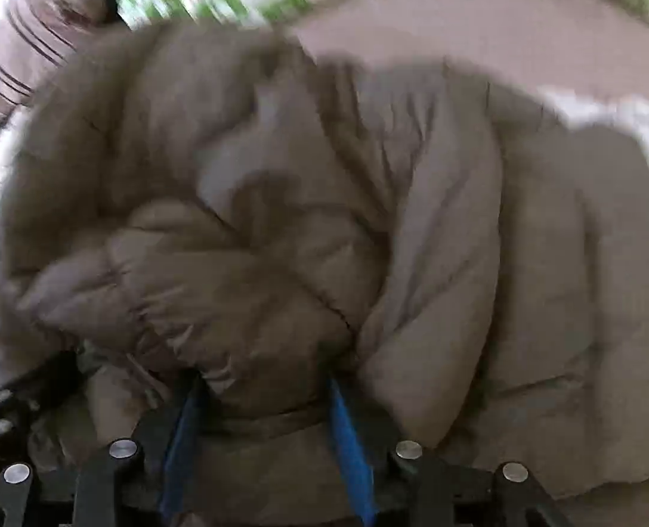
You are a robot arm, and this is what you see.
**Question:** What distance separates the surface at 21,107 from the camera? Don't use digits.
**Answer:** Forty centimetres

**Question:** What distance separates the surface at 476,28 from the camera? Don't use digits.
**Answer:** Twenty-nine centimetres

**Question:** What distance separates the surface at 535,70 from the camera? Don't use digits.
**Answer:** Thirty centimetres

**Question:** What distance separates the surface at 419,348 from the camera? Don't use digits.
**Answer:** Ten centimetres

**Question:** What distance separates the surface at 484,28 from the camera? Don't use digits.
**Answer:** Twenty-nine centimetres

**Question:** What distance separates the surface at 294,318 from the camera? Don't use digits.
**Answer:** Eleven centimetres

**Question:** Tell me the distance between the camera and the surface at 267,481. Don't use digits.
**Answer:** Ten centimetres

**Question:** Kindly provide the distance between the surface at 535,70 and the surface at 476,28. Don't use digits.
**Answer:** Eight centimetres

